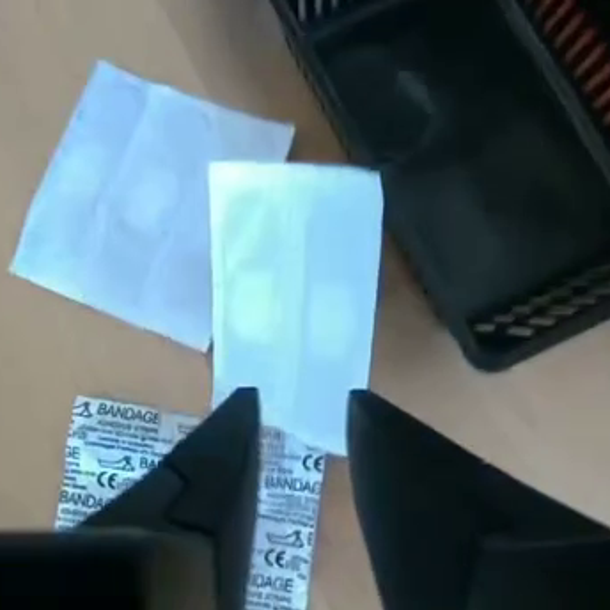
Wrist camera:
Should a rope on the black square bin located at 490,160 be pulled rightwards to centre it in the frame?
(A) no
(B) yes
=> (A) no
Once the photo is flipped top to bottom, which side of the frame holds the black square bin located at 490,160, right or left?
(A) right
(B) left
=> (A) right
